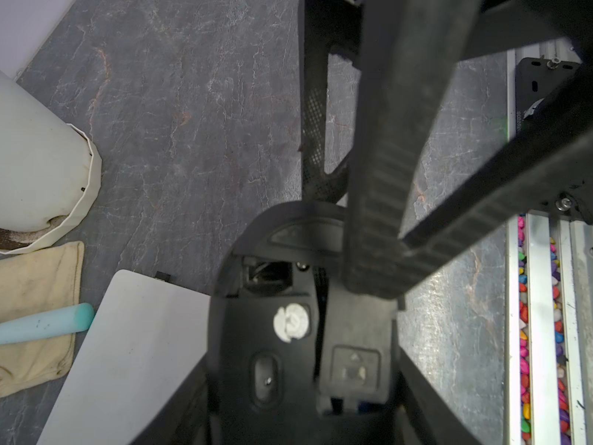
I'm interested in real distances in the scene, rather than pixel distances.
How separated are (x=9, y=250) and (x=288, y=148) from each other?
1.125 feet

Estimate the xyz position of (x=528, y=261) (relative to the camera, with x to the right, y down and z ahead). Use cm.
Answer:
(23.4, 3.7, 24.9)

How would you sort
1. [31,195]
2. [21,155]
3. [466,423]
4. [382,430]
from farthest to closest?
[31,195] → [21,155] → [466,423] → [382,430]

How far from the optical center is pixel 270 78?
347 millimetres

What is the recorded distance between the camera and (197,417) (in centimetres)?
7.5

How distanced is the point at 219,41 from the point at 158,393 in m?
0.430

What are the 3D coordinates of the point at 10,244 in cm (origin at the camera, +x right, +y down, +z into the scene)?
(-33.7, 2.4, 29.8)

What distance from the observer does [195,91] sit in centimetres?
35.1

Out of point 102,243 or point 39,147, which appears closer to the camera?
point 39,147

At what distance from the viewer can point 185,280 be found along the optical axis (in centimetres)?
27.2

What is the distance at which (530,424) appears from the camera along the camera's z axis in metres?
0.212

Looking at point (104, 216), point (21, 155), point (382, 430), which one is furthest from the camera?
point (104, 216)

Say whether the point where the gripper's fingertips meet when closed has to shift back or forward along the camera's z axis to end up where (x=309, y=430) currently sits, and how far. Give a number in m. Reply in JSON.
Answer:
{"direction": "back", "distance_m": 0.029}

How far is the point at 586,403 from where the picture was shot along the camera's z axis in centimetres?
20.9

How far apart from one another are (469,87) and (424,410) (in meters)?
0.375

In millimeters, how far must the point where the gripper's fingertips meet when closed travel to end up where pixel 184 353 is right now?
192

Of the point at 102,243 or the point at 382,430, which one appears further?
the point at 102,243

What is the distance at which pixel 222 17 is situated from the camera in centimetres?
39.4

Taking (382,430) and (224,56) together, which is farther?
(224,56)

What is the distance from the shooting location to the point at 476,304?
0.238m

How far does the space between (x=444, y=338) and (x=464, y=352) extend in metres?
0.020

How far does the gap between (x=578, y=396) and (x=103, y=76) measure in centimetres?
65.6

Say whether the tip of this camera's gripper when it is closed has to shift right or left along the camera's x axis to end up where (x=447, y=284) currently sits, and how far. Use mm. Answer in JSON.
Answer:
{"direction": "right", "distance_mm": 148}

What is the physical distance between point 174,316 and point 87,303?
0.108m

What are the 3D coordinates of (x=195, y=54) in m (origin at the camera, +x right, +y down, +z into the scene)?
(-0.151, -0.238, 0.375)

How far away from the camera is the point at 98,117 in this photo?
1.158 feet

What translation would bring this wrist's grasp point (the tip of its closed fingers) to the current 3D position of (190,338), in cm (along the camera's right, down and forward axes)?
(-10.3, 5.5, 14.8)
